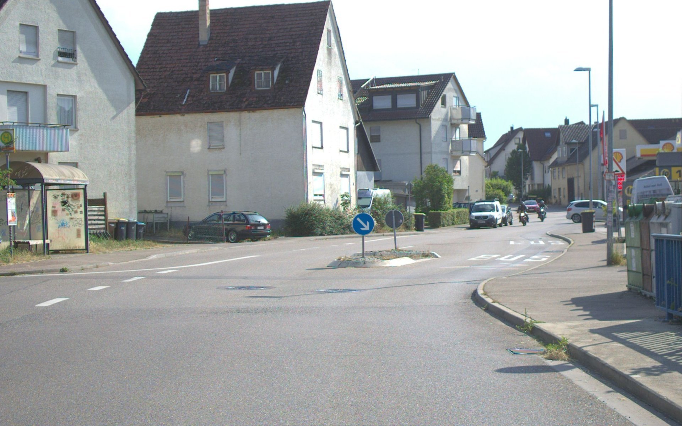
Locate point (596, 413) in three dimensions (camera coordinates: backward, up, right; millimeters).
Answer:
(-8661, -1448, 1832)

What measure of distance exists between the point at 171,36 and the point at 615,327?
58.0 metres

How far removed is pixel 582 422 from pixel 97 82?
142ft

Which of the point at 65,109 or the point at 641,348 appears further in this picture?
the point at 65,109

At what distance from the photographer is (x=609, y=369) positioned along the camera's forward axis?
10715 millimetres

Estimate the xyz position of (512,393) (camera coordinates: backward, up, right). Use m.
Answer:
(-9.45, -1.43, 1.35)

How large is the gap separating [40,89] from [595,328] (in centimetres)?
3733

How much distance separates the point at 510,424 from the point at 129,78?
44.7 meters

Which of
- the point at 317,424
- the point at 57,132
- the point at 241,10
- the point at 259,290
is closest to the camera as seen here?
the point at 317,424

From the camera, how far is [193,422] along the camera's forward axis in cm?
824

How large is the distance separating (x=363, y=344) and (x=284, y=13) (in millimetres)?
56632

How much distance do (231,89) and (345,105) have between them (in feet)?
23.6

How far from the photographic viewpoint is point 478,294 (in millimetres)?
20905

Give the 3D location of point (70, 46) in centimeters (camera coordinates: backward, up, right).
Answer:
(-4854, 643, -1069)

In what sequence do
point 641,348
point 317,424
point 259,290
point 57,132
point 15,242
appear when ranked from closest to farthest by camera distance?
point 317,424 → point 641,348 → point 259,290 → point 15,242 → point 57,132

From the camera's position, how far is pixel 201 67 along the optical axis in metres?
66.4

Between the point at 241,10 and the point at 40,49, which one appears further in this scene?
the point at 241,10

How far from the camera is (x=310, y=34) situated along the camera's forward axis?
217 ft

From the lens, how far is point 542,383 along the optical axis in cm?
1016

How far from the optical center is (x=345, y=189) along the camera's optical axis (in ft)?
223

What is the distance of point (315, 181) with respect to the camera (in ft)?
206

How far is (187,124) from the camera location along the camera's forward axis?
64.9 m

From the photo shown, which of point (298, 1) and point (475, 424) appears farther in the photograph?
point (298, 1)
